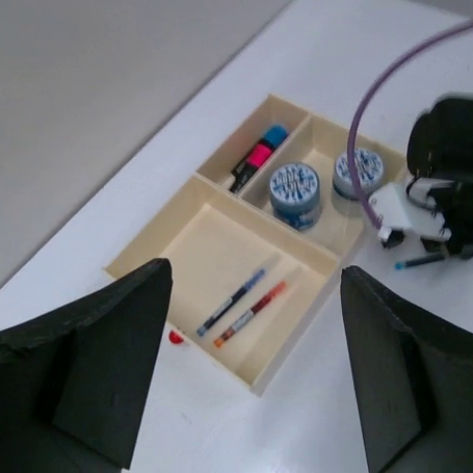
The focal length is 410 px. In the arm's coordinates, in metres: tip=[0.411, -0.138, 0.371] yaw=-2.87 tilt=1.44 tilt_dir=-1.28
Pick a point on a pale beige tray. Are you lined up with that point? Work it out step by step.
Pale beige tray: at (215, 234)
Going straight down, the gripper lands at: (300, 412)
Error right in the image ≈ -0.109 m
Error up in the image ≈ 0.225 m
Image right, in the arm's axes = (cos(yaw), sin(yaw)) = (cos(-2.87), sin(-2.87)) = (-0.963, -0.268)
Image up, in the arm's axes = (-sin(yaw), cos(yaw)) = (0.268, -0.963)
Move = error right × image right + error up × image up = -0.109 × (-0.963, -0.268) + 0.225 × (0.268, -0.963) = (0.165, -0.187) m
New position = tip + move = (0.411, -0.138) + (0.165, -0.187) = (0.576, -0.325) m
Distance to move = √(0.165² + (-0.187)²) = 0.249 m
Lined up (within 0.02 m)? 0.249 ≥ 0.02, so no
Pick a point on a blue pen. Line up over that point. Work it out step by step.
Blue pen: at (271, 262)
Going straight down, the gripper lands at: (300, 412)
Error right in the image ≈ -0.031 m
Error up in the image ≈ 0.179 m
Image right, in the arm's axes = (cos(yaw), sin(yaw)) = (cos(-2.87), sin(-2.87)) = (-0.963, -0.268)
Image up, in the arm's axes = (-sin(yaw), cos(yaw)) = (0.268, -0.963)
Move = error right × image right + error up × image up = -0.031 × (-0.963, -0.268) + 0.179 × (0.268, -0.963) = (0.078, -0.164) m
New position = tip + move = (0.411, -0.138) + (0.078, -0.164) = (0.489, -0.302) m
Distance to move = √(0.078² + (-0.164)²) = 0.182 m
Lined up before the move (within 0.02 m)? 0.182 ≥ 0.02, so no
